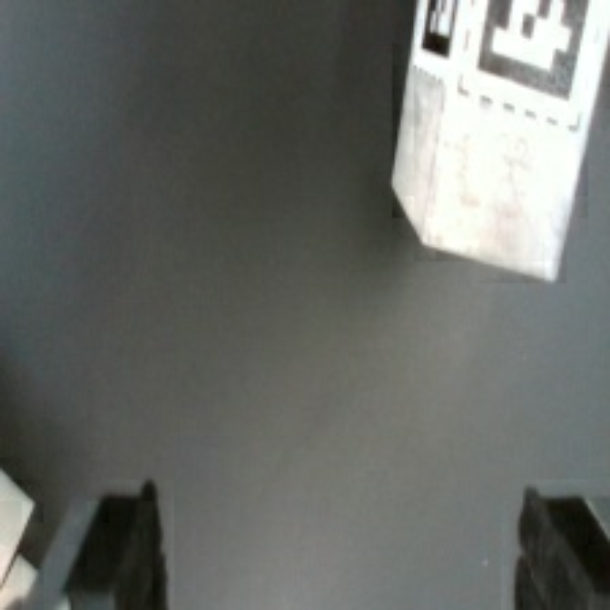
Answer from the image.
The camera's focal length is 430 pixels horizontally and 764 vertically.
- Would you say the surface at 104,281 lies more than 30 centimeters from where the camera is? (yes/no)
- no
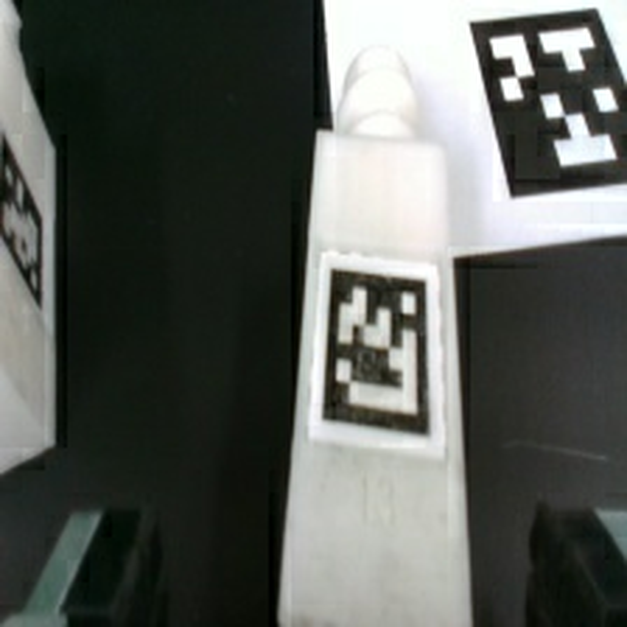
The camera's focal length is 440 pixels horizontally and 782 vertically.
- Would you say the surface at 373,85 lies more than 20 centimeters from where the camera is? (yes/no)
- no
